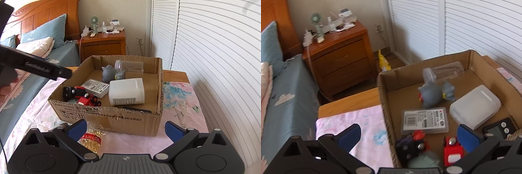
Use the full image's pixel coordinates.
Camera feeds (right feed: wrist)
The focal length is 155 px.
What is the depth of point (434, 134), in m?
0.276
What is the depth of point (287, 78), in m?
0.686
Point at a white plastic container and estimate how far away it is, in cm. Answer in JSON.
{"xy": [475, 109], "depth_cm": 25.4}
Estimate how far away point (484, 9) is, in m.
0.471
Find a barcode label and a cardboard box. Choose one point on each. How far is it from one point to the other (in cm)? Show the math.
Barcode label: at (424, 120), depth: about 28.4 cm
Cardboard box: at (382, 95), depth: about 29.1 cm
Offset in the image plane: about 9.2 cm
Depth offset = 29.1 - 28.4 = 0.7 cm
Straight-line distance = sqrt(offset in the image plane^2 + depth offset^2) = sqrt(9.2^2 + 0.7^2) = 9.2 cm
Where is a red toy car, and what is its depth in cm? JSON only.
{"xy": [452, 154], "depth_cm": 20.0}
